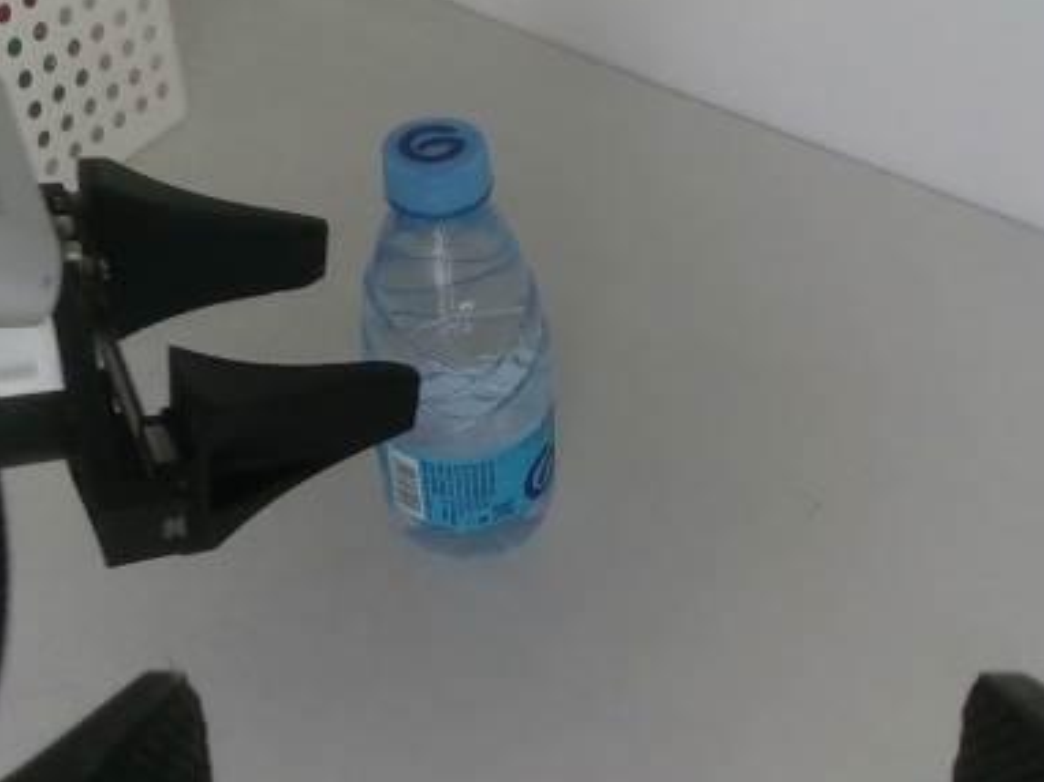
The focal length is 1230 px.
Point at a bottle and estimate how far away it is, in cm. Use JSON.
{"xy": [455, 321], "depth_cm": 37.6}
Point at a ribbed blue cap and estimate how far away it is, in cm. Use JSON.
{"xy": [438, 149], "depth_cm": 35.7}
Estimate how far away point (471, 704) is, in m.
0.417
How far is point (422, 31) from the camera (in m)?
0.739
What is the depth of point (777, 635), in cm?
43.3
